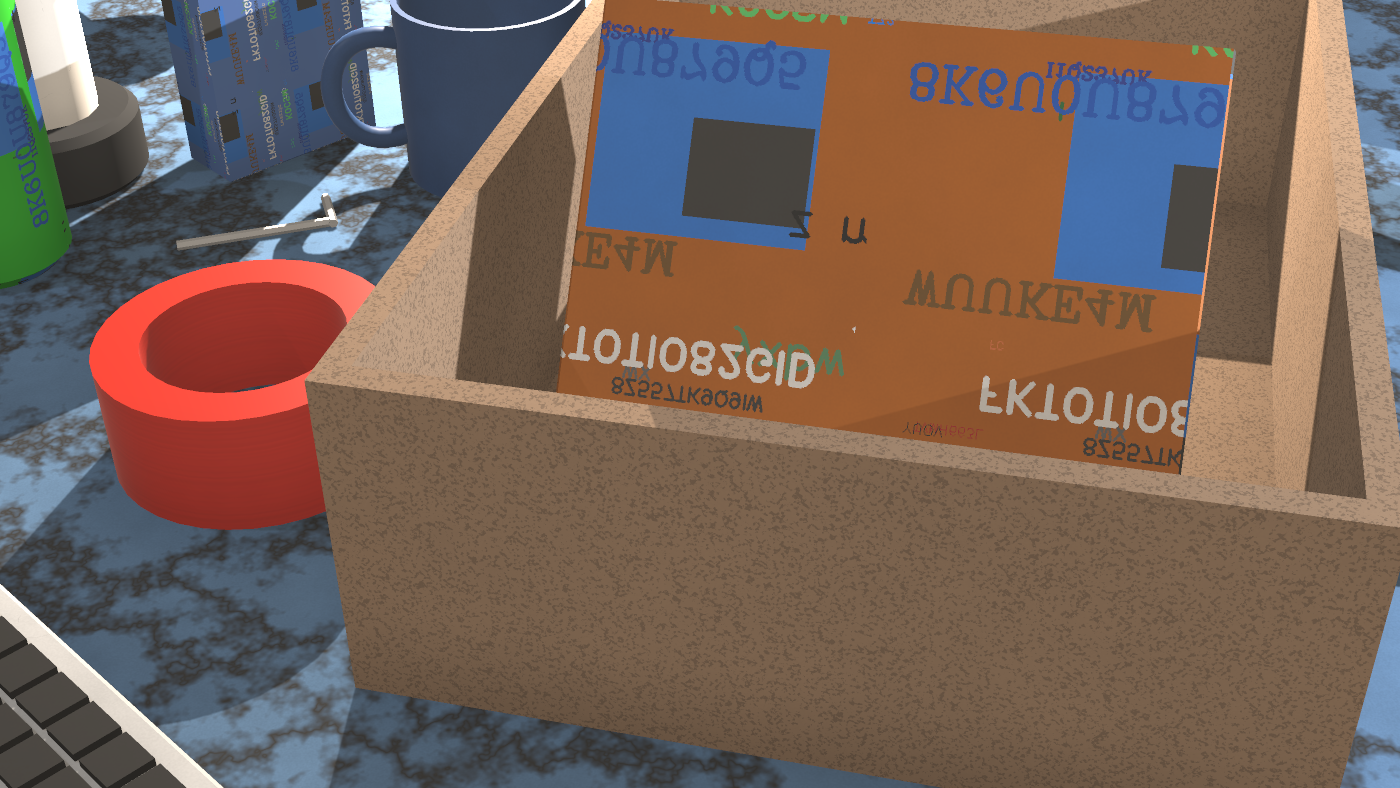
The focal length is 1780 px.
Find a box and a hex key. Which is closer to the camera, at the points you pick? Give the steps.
Box: pixel (898, 228), depth ≈ 56.9 cm
Hex key: pixel (265, 231), depth ≈ 81.8 cm
Compare the depths: 56.9 < 81.8
Answer: box
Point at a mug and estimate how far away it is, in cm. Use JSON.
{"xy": [450, 75], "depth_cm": 80.8}
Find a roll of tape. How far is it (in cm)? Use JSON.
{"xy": [222, 350], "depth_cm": 70.5}
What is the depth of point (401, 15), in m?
0.81
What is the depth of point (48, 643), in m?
0.57
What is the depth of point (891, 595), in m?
0.50
